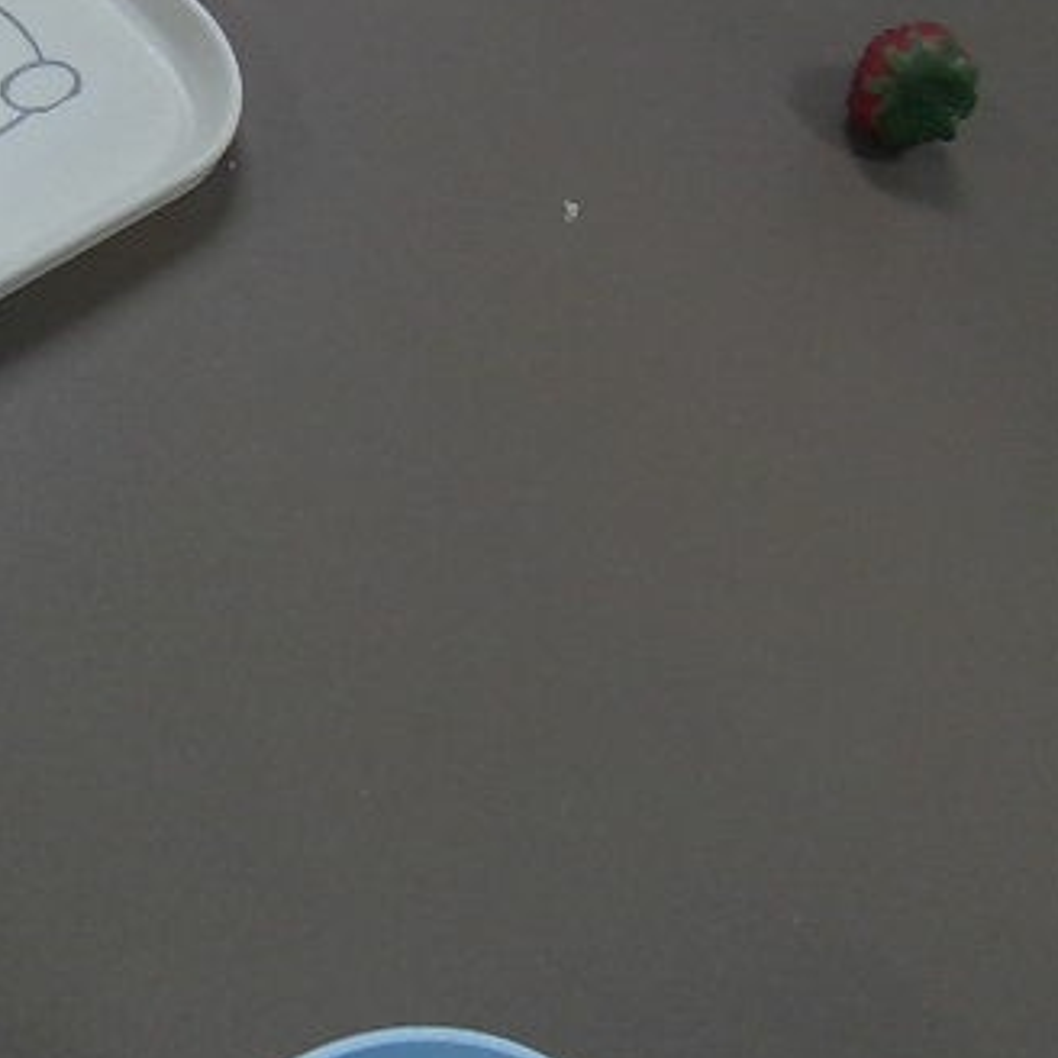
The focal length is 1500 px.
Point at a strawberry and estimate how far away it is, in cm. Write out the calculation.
Position in the image: (911, 82)
Edges: (853, 87), (975, 87)
Size in pixels = 975 - 853 = 122 px
Real size ~ 3.0 cm
Distance = focal length * real size / size in pixels = 1500 * 3.0 / 122 = 36.9 cm
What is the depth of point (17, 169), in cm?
31.5
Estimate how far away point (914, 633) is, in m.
0.339
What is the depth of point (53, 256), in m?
0.301
